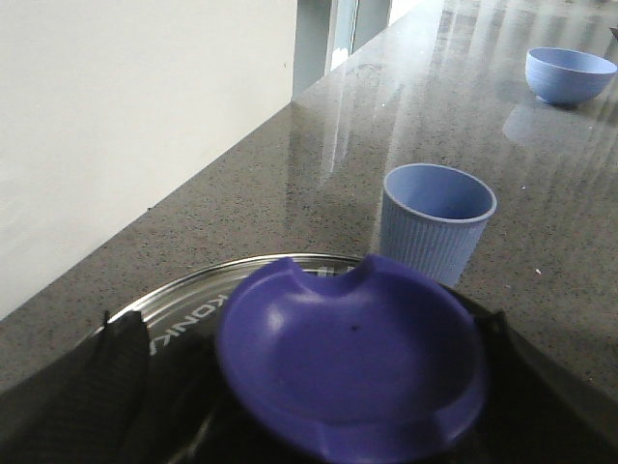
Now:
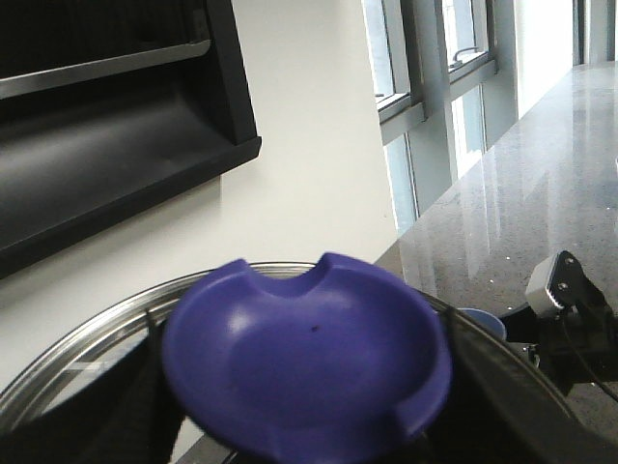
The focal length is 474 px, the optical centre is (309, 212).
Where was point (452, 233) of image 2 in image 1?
[355, 104]
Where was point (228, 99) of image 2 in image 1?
out of view
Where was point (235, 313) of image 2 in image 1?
moved
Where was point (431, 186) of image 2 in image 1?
[301, 71]
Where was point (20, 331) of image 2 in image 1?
out of view
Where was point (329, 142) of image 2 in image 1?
out of view
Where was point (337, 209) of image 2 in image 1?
[237, 27]
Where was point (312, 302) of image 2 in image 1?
moved
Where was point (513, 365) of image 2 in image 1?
moved
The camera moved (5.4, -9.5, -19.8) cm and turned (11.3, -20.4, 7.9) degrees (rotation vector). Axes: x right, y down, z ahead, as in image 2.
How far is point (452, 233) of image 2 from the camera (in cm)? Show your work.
Match in image 1: (355, 104)
Lens distortion: small
With the camera's turn undone = (355, 104) rotated by (-11.3, 20.4, -7.9) degrees = (525, 176)
Shift in x = 525 - 452 = 73 px
Pixels from centre = 525 - 309 = 216 px
Depth = (focal length * move right - pixels from centre * move ahead) / shift = (474 * 5.4 - 216 * (-19.8)) / 73 = (2559.6 - (-4276.8)) / 73 = 6836.4 / 73 = 93.6 cm
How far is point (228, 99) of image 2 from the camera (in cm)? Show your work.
Match in image 1: out of view, so can't triangulate
Depth: about 47.8 cm
